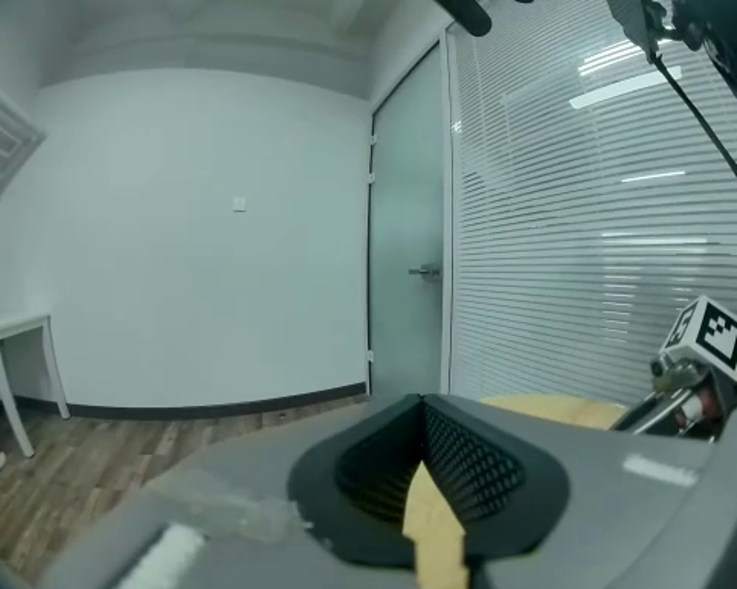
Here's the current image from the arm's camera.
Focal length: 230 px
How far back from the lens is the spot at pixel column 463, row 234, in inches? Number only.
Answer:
32.5
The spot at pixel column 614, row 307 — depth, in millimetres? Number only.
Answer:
371
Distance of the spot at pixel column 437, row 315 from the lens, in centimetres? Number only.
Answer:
103.9
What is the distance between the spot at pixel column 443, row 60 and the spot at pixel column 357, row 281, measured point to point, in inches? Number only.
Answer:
58.6
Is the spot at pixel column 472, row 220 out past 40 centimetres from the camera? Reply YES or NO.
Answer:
YES
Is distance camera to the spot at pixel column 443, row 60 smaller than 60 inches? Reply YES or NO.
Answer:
YES
